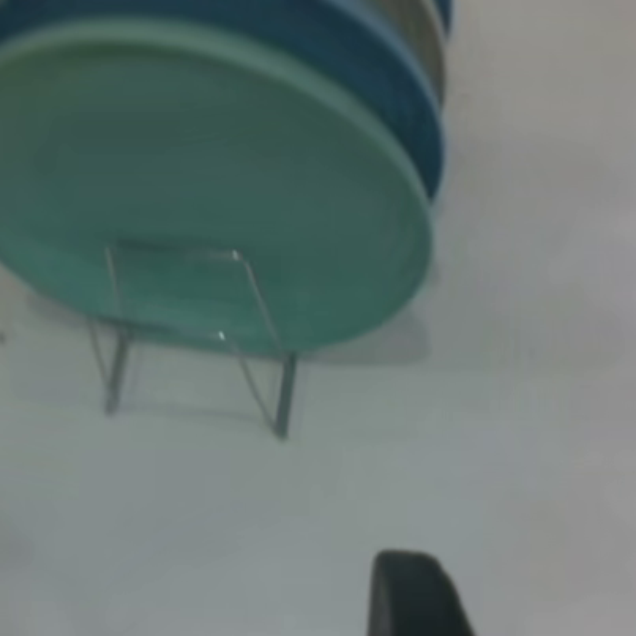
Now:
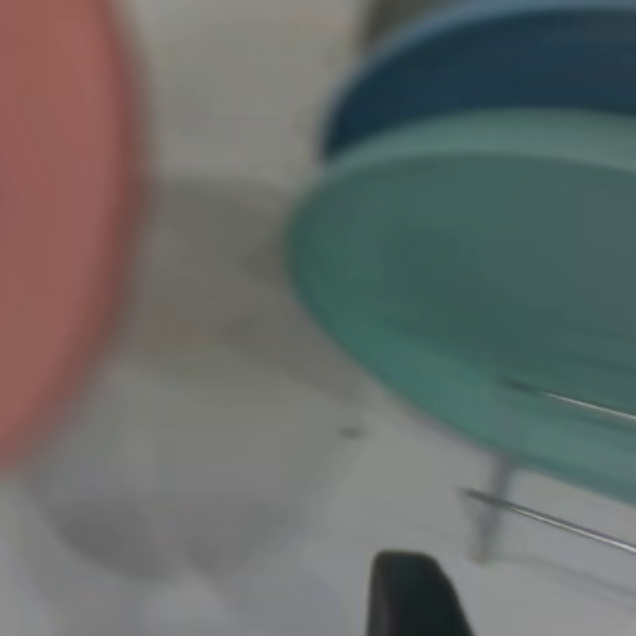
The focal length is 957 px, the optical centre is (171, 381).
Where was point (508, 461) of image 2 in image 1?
[126, 335]
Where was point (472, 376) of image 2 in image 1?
[89, 256]
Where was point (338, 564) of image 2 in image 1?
[0, 438]
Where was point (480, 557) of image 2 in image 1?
[112, 410]
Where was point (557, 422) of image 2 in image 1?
[155, 289]
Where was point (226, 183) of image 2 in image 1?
out of view
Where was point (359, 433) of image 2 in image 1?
[5, 332]
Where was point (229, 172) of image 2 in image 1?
out of view
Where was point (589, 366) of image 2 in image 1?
[169, 229]
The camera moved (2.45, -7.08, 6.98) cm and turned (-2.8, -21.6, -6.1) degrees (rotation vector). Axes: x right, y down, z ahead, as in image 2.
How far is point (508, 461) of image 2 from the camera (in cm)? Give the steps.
In image 1: (126, 335)
Lens distortion: small
Without the rotation = (126, 335) rotated by (2.8, 21.6, 6.1) degrees = (507, 299)
Parallax in y = 299 - 461 = -162 px
Pixels from centre = 299 - 381 = -82 px
Depth = (focal length * move down - pixels from centre * move ahead) / parallax = (957 * (-7.08) - (-82) * 6.98) / (-162) = (-6775.56 - (-572.36)) / (-162) = -6203.2 / (-162) = 38.3 cm
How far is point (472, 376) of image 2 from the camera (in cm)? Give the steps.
In image 1: (89, 256)
Lens distortion: small
Without the rotation = (89, 256) rotated by (2.8, 21.6, 6.1) degrees = (476, 213)
Parallax in y = 213 - 376 = -163 px
Pixels from centre = 213 - 381 = -168 px
Depth = (focal length * move down - pixels from centre * move ahead) / parallax = (957 * (-7.08) - (-168) * 6.98) / (-163) = (-6775.56 - (-1172.64)) / (-163) = -5602.92 / (-163) = 34.4 cm
